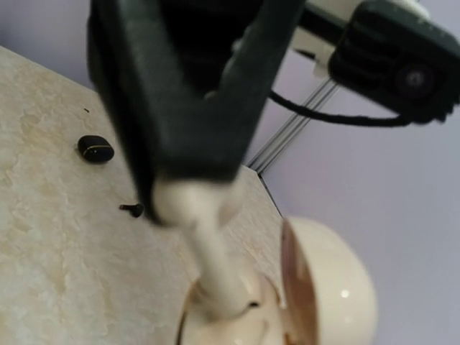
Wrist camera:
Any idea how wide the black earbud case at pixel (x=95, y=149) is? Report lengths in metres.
0.052 m wide.
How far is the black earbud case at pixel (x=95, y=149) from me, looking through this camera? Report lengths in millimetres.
499 mm or so.
